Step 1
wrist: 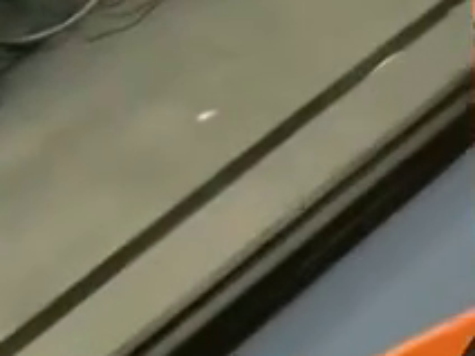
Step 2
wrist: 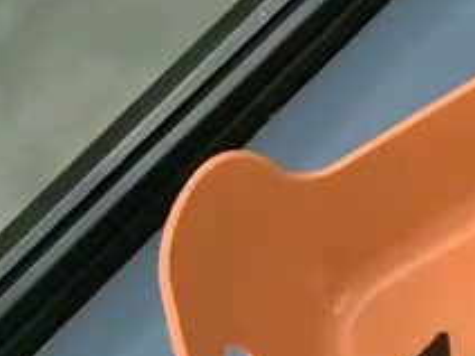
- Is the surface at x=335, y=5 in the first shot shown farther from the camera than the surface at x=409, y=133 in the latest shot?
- Yep.
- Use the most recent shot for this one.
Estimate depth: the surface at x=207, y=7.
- 1.81 m.
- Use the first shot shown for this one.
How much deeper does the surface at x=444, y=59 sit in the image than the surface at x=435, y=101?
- 1.46 m.
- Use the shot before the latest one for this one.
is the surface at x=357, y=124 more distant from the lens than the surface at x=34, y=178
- Nope.
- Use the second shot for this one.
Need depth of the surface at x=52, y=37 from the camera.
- 2.07 m.
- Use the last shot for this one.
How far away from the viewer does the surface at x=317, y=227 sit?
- 0.18 m.
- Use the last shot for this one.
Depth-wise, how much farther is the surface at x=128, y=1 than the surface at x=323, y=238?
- 1.80 m.
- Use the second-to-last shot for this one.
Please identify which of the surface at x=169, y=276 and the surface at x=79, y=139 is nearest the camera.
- The surface at x=169, y=276.
